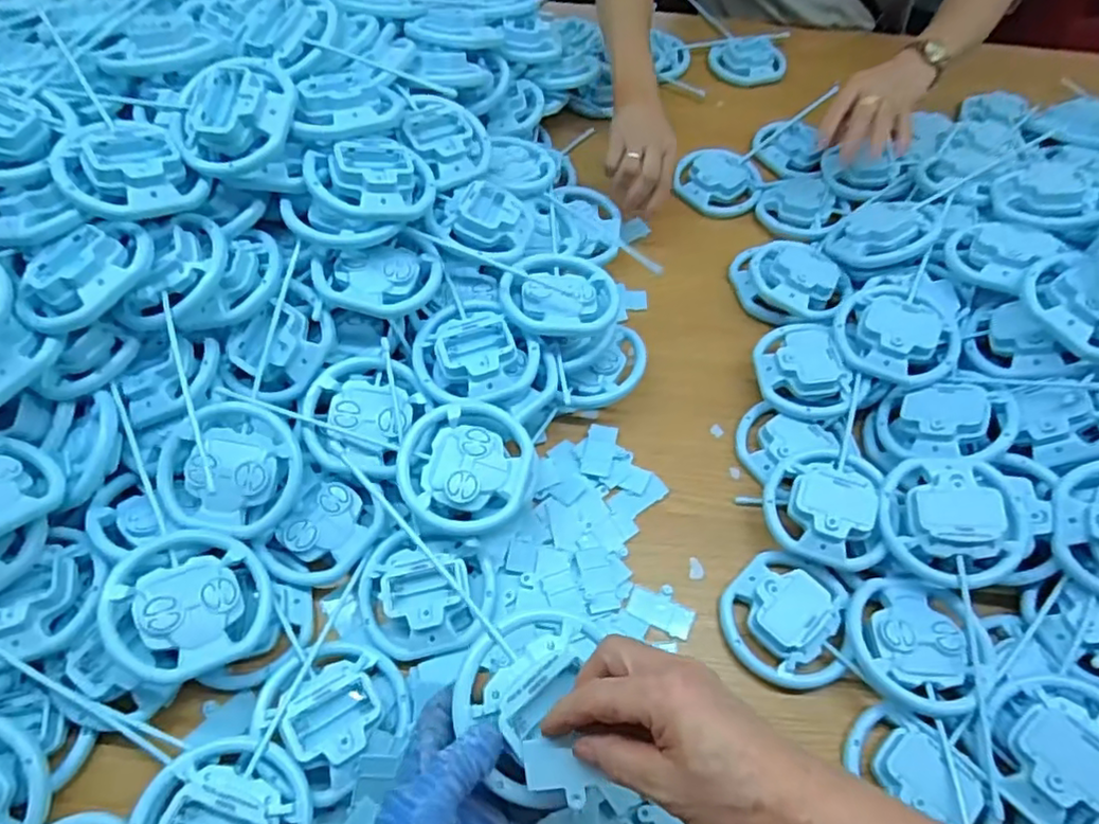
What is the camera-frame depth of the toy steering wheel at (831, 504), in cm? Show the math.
Edge pixels: (762, 511), (879, 511)
Physical size across the view ~ 9.4 cm
Size in the image = 879 - 762 = 117 px
Focal length ~ 670 px
Depth = focal length * physical size / size in the image = 670 * 9.4 / 117 = 53.8 cm
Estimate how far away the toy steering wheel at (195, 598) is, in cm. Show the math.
Edge pixels: (97, 608), (272, 607)
Physical size across the view ~ 12.1 cm
Size in the image = sqrt((272 - 97)**2 + (608 - 607)**2) = 175 px
Depth = focal length * physical size / size in the image = 670 * 12.1 / 175 = 46.3 cm
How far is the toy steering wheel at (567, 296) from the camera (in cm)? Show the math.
Edge pixels: (498, 296), (620, 296)
Physical size across the view ~ 10.7 cm
Size in the image = 620 - 498 = 122 px
Depth = focal length * physical size / size in the image = 670 * 10.7 / 122 = 58.8 cm
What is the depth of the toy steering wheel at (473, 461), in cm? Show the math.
Edge pixels: (396, 469), (534, 469)
Physical size across the view ~ 10.6 cm
Size in the image = 534 - 396 = 138 px
Depth = focal length * physical size / size in the image = 670 * 10.6 / 138 = 51.5 cm
